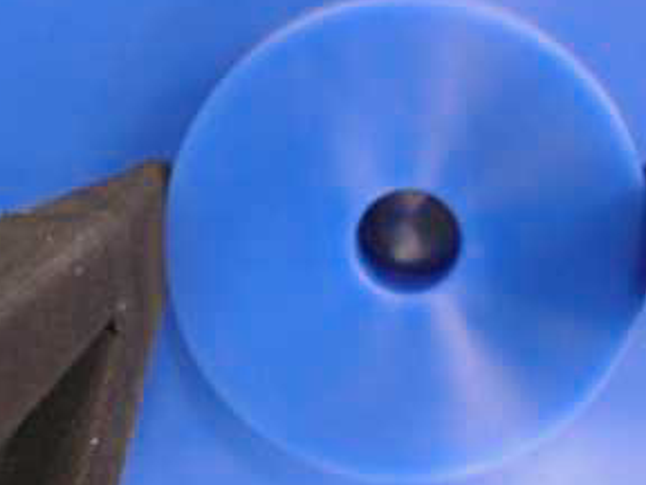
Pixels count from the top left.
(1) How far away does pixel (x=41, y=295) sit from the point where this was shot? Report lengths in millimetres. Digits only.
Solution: 129
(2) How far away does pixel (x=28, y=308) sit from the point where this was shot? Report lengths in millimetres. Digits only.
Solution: 125
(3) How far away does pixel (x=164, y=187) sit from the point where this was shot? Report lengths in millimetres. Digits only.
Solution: 160
